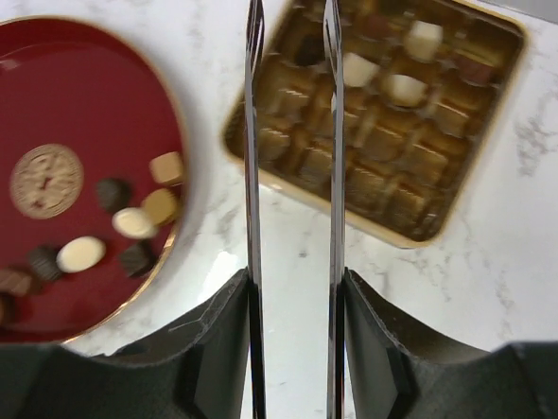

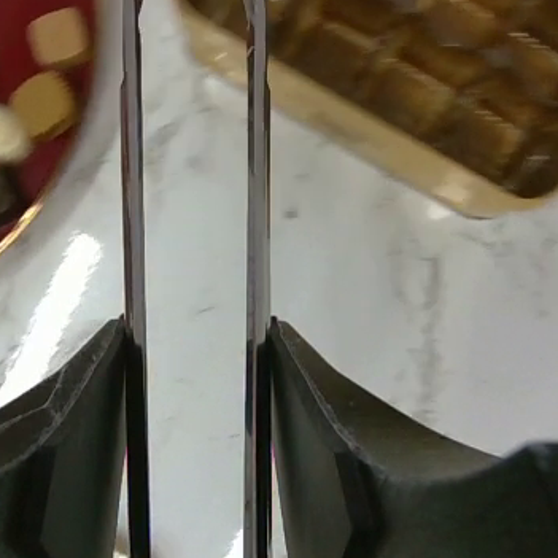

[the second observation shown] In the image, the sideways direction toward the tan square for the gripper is left.
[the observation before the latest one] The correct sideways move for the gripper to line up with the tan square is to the left.
